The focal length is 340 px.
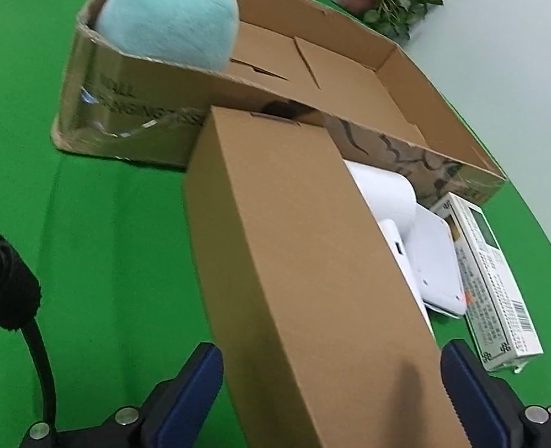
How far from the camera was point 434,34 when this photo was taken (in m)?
0.983

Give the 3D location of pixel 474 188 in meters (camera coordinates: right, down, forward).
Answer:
(0.227, -0.046, 0.344)

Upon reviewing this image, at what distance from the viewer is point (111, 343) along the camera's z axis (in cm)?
15.0

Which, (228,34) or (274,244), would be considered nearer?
(274,244)

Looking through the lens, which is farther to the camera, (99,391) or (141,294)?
(141,294)

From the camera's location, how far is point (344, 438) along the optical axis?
0.102 metres

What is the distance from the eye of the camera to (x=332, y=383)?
0.383ft

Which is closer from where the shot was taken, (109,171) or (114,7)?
(114,7)

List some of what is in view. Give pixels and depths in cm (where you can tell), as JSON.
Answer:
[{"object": "long brown box", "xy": [310, 290], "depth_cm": 14.2}, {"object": "green table", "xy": [0, 147]}]

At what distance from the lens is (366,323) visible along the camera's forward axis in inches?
5.53

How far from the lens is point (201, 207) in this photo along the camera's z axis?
195 millimetres

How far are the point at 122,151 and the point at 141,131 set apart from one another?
0.023 meters

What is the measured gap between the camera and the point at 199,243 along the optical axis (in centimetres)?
19.4

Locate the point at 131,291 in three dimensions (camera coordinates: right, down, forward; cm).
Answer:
(-8.0, 3.5, 17.2)

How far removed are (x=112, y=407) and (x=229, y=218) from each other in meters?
0.108

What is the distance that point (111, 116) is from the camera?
18.4 centimetres

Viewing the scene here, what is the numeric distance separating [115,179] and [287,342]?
16.0cm

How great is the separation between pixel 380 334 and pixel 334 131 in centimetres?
14.9
